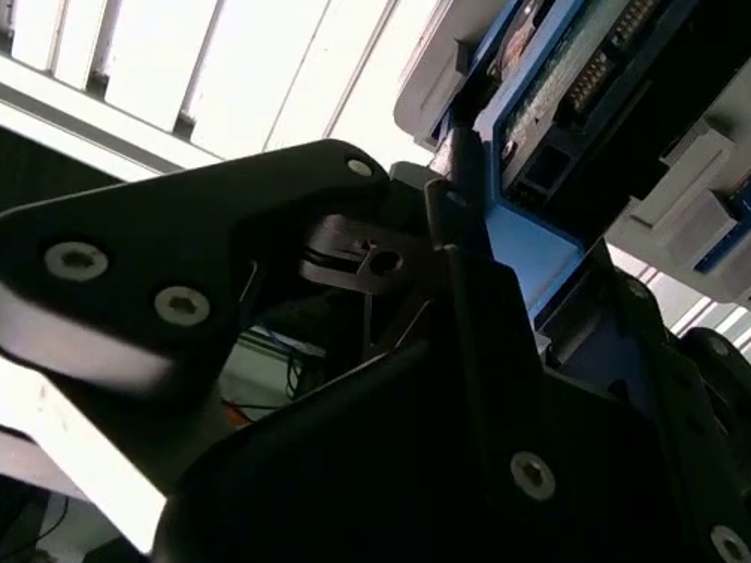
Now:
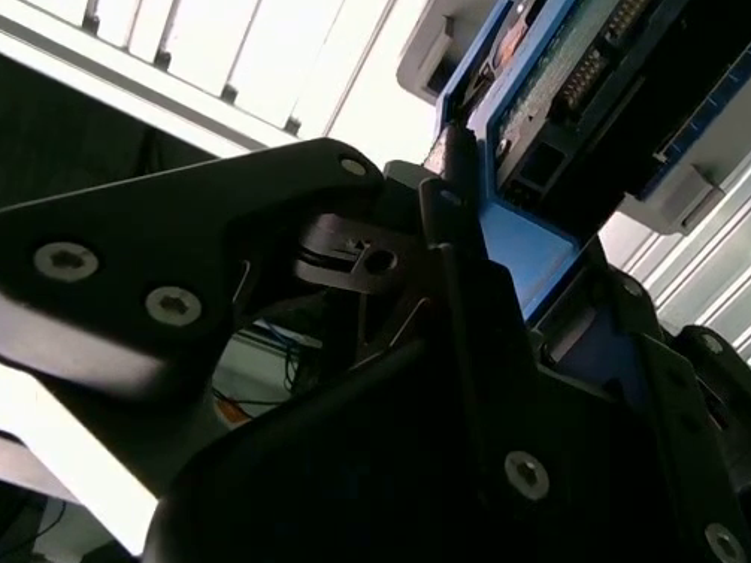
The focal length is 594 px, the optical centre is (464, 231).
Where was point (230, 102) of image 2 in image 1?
[185, 138]
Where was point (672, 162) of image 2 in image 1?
[747, 222]
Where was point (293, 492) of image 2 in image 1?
on the gripper
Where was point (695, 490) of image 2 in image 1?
on the gripper
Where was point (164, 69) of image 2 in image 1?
[101, 97]
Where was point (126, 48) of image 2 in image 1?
[50, 72]
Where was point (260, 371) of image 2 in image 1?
[263, 376]
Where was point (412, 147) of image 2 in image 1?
hidden
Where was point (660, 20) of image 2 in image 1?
moved
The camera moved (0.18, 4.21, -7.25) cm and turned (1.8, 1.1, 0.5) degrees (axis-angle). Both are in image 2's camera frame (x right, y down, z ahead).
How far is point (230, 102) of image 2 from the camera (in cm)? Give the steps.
In image 1: (185, 138)
Lens distortion: small
Corrected for the turn = (185, 138) rotated by (-1.8, -1.1, -0.5) degrees = (171, 159)
Shift in x = 171 − 230 = -59 px
Pixels from centre = 171 − 464 = -293 px
Depth = (focal length × move right − pixels from centre × move ahead) ÷ shift = (594 × 0.18 − (-293) × (-7.25)) ÷ (-59) = (106.92 − 2124.25) ÷ (-59) = -2017.33 ÷ (-59) = 34.2 cm
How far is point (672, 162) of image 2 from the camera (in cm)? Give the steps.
In image 1: (747, 222)
Lens distortion: small
Corrected for the turn = (747, 222) rotated by (-1.8, -1.1, -0.5) degrees = (733, 238)
Shift in y = 238 − 162 = 76 px
Pixels from centre = 238 − 231 = 7 px
Depth = (focal length × move down − pixels from centre × move ahead) ÷ shift = (594 × 4.21 − 7 × (-7.25)) ÷ 76 = (2500.74 − (-50.75)) ÷ 76 = 2551.49 ÷ 76 = 33.6 cm
